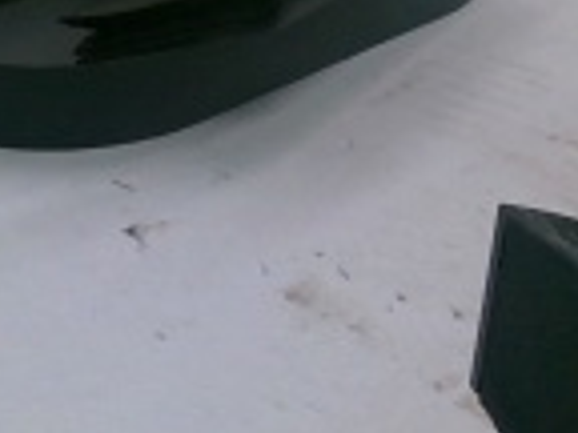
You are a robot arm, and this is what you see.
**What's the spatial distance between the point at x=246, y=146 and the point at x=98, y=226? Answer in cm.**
approx. 6.5 cm

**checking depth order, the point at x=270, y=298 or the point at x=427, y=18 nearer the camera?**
the point at x=270, y=298

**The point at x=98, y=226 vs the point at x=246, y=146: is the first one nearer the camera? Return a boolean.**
true

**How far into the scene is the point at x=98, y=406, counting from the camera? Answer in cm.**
approx. 19.1 cm

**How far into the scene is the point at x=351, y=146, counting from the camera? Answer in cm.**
approx. 29.6 cm

